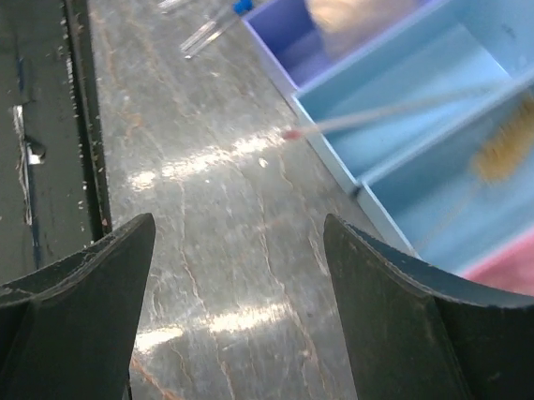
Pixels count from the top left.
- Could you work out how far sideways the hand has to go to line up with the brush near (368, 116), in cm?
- 10.8 cm to the right, roughly.
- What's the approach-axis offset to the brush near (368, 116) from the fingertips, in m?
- 0.154 m in the pointing direction.
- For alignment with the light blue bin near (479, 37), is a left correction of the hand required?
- Nope.
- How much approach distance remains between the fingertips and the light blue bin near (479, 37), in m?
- Close to 0.194 m.
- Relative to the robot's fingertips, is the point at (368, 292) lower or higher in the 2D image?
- In the 2D image, the point at (368, 292) appears lower than the robot's fingertips.
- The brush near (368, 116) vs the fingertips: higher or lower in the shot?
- In the shot, the brush near (368, 116) appears higher than the fingertips.
